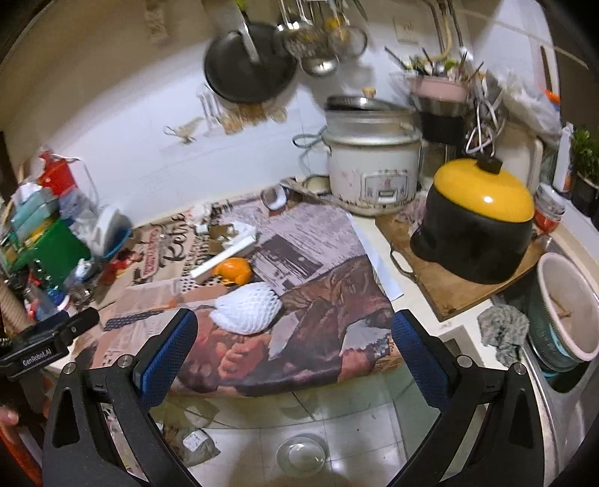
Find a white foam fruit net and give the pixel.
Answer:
(247,307)

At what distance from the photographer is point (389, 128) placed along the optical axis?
388 millimetres

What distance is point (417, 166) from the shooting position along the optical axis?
45.9 centimetres

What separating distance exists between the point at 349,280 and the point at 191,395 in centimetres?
35.2

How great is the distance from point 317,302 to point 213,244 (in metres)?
0.256

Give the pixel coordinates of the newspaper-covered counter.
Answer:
[329,299]

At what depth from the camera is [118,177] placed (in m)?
0.579

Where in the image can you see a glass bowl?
[301,455]

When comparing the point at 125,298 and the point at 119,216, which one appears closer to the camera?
the point at 125,298

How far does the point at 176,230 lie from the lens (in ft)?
2.227

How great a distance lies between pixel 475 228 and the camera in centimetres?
27.6

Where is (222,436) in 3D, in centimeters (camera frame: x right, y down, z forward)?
(-32.5, 87.3, 75.4)

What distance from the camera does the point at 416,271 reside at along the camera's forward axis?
0.368 m

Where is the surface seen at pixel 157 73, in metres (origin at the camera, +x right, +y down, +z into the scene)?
(-0.374, -0.482, 0.416)

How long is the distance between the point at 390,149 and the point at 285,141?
325 millimetres

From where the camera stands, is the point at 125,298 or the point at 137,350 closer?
the point at 137,350

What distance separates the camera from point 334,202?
0.588 metres

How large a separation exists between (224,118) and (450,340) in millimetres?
738

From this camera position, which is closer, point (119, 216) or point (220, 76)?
point (220, 76)

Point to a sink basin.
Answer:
(569, 303)

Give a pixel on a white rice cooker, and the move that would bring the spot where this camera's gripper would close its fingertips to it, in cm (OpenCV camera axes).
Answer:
(374, 165), offset (17.1, -21.0, 31.0)

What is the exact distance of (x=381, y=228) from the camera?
0.496 meters
